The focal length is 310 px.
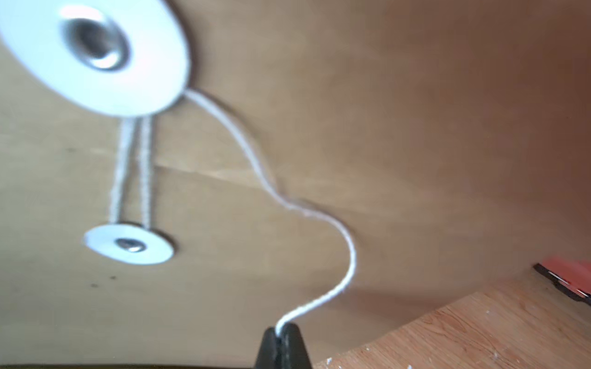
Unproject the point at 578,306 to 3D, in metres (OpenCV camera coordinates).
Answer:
(0.338, 0.135, 0.396)

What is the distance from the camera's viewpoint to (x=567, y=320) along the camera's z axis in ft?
1.279

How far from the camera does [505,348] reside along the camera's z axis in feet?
1.259

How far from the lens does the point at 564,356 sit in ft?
1.227

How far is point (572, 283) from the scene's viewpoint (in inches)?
14.90

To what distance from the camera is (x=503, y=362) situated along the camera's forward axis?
377 millimetres

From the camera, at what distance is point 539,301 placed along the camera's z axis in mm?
403

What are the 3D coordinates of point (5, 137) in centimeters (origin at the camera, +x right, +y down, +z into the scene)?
(-6.2, -0.9, 6.3)

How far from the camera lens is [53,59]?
5.5 cm

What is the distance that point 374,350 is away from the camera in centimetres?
39.8

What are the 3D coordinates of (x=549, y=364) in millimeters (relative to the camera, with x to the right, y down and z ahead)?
(283, 186, 372)

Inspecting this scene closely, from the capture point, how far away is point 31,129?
0.062 m

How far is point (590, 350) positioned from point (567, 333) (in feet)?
0.073
